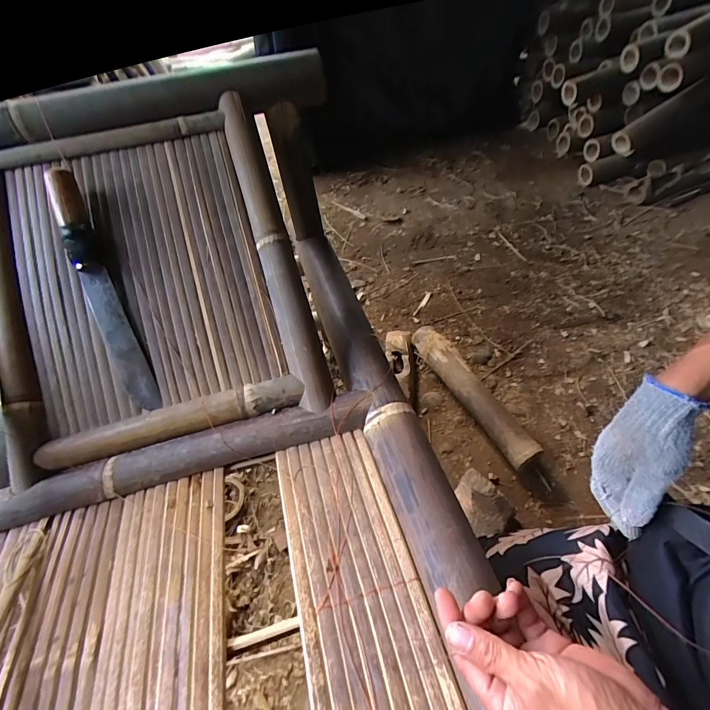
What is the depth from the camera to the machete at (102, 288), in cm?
50.6
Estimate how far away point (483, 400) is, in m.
0.820
